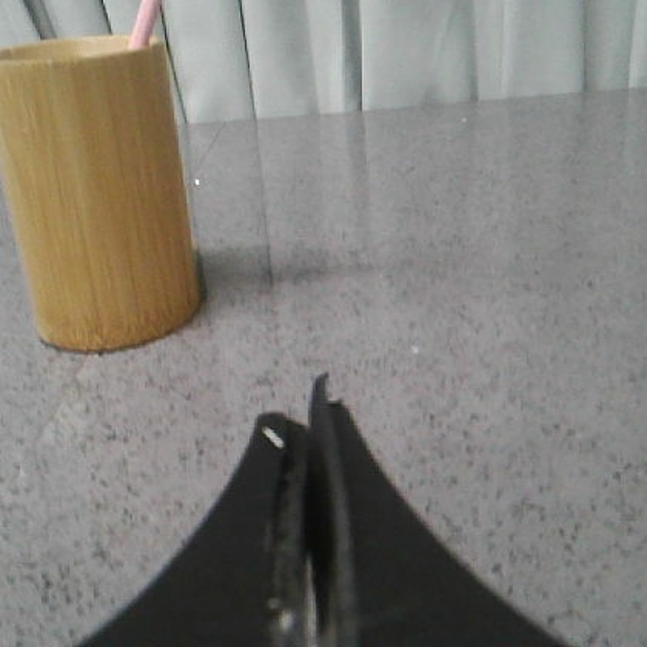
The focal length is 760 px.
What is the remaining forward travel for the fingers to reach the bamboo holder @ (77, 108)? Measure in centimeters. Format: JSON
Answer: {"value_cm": 21.0}
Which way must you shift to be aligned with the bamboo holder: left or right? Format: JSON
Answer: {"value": "left"}
